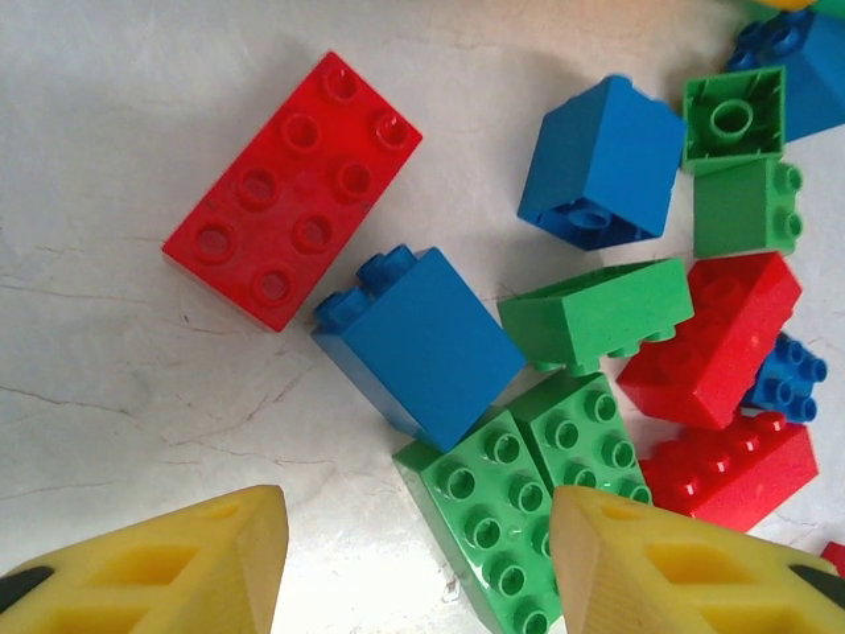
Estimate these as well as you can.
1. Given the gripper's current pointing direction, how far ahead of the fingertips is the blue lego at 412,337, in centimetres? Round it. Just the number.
4
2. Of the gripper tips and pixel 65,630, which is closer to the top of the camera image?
the gripper tips
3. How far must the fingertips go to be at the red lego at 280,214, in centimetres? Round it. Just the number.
7
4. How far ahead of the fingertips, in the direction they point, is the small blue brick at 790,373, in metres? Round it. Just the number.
0.10
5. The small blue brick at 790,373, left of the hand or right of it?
right
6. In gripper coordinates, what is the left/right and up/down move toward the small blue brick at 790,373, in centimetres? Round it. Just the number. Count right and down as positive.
[14, 3]
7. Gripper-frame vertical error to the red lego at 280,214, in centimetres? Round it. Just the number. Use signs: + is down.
-4
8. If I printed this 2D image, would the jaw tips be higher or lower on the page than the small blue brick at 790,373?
lower
